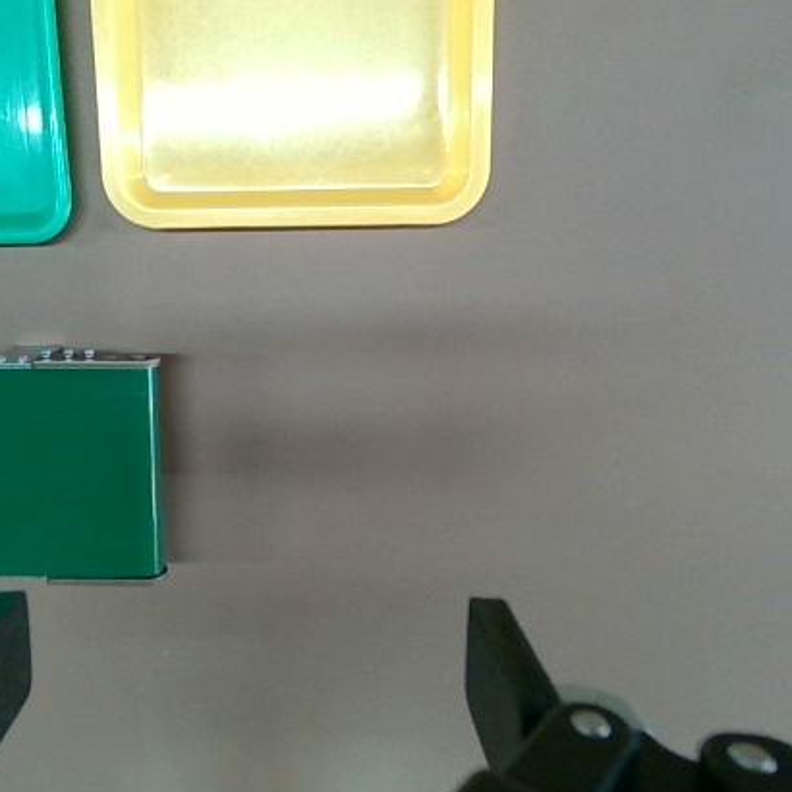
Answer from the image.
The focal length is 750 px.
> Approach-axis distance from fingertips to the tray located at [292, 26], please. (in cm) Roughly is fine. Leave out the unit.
38
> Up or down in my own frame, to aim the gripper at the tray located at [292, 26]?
up
